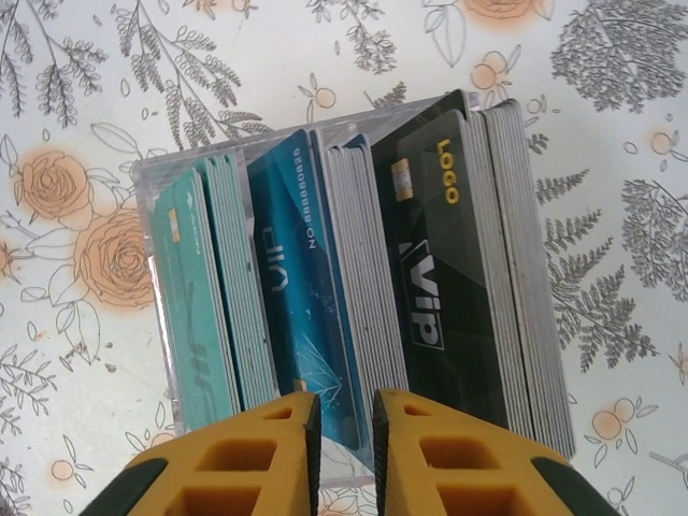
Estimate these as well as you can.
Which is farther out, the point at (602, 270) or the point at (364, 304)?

The point at (602, 270)

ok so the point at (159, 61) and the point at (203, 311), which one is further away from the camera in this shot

The point at (159, 61)

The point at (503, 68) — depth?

About 177 mm

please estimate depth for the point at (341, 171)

About 108 mm

